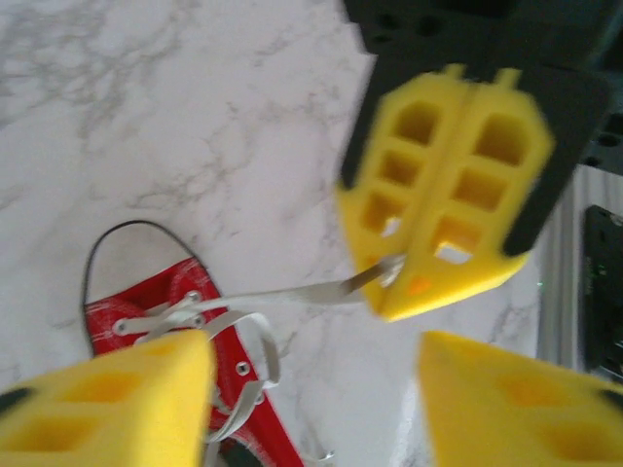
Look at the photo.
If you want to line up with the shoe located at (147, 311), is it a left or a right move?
Left
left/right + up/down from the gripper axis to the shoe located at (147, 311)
104 millimetres left, then 87 millimetres down
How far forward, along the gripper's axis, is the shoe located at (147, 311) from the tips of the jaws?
110 millimetres
